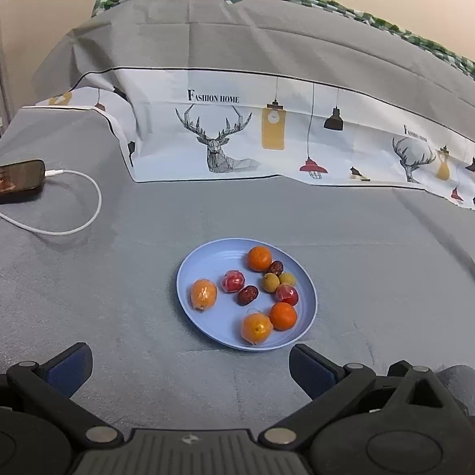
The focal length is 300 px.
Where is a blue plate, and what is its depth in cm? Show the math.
Location: (212, 259)
Edges: (182, 262), (310, 326)
Size in pixels = √((310 − 182)² + (326 − 262)²) = 143 px
Physical size ≈ 19.7 cm
Distance = focal length × physical size ÷ size in pixels = 300 × 19.7 ÷ 143 = 41.3 cm
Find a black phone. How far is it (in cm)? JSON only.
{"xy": [12, 183], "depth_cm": 29.1}
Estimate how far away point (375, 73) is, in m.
0.569
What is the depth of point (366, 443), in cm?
5.1
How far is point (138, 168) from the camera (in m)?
0.630
